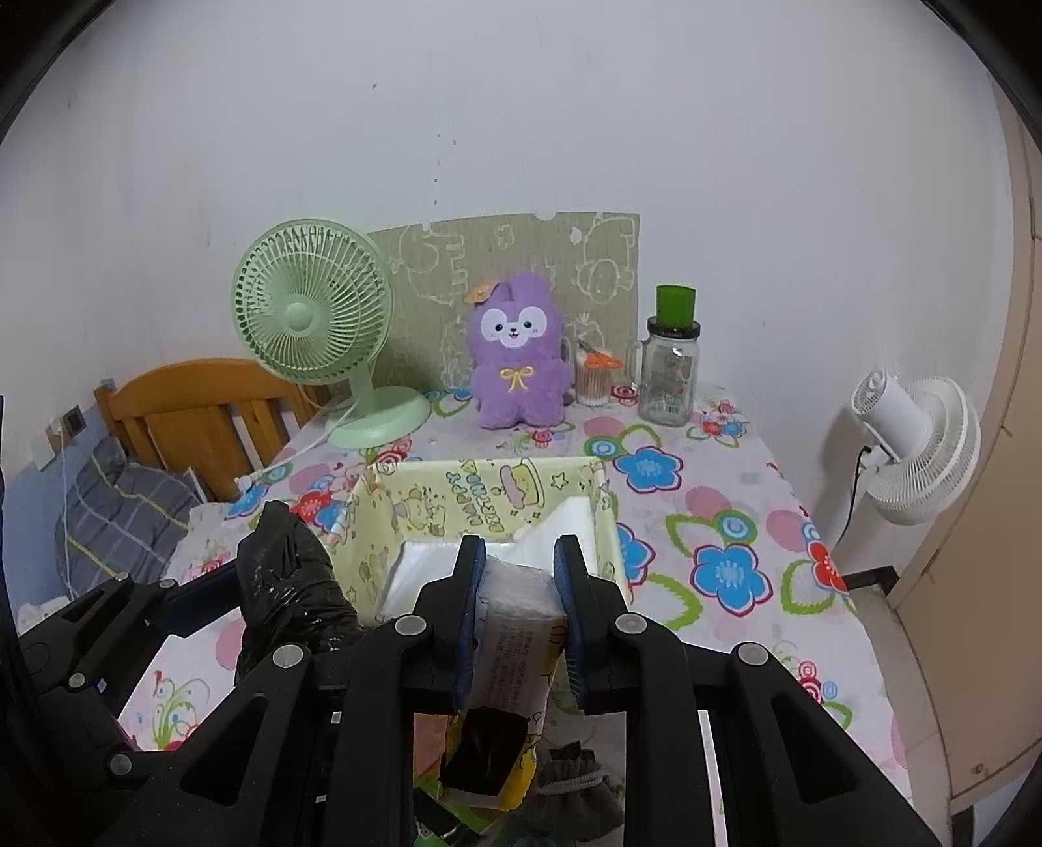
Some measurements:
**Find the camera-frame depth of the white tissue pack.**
9.0 centimeters

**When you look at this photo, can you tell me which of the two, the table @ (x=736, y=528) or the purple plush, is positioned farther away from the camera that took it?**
the purple plush

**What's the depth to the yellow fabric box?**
34.1 centimeters

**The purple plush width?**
12.6 centimeters

